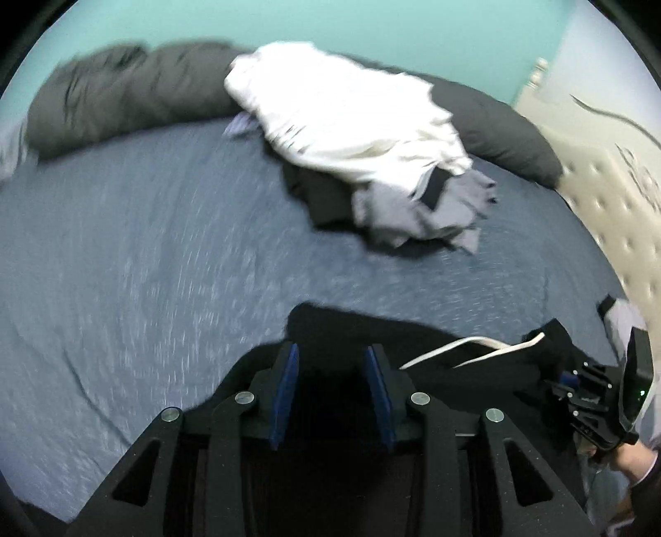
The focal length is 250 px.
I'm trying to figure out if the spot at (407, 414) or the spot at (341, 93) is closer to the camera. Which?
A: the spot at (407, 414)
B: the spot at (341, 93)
A: the spot at (407, 414)
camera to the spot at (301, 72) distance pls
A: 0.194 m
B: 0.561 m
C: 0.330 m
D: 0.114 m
C: 0.330 m
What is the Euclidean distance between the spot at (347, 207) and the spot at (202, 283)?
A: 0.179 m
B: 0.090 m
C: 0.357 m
A: 0.179 m
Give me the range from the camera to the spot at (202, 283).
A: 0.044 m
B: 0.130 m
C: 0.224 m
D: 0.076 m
C: 0.224 m
